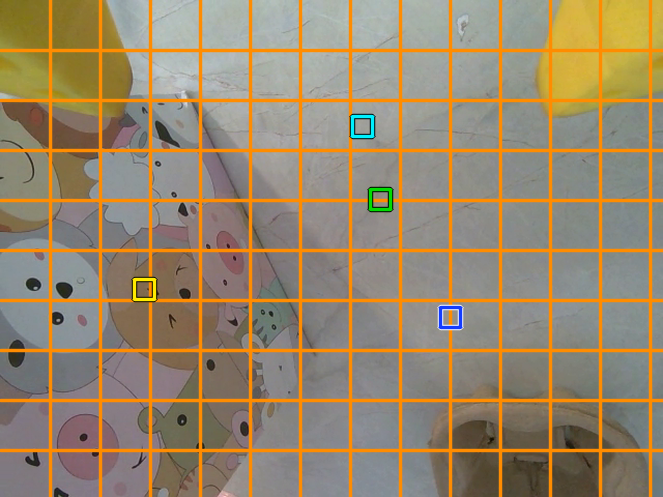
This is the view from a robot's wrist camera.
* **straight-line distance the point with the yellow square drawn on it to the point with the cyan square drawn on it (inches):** 5.7
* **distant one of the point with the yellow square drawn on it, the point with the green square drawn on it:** point with the green square drawn on it
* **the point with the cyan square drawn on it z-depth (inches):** 9.3
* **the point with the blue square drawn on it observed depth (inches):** 10.1
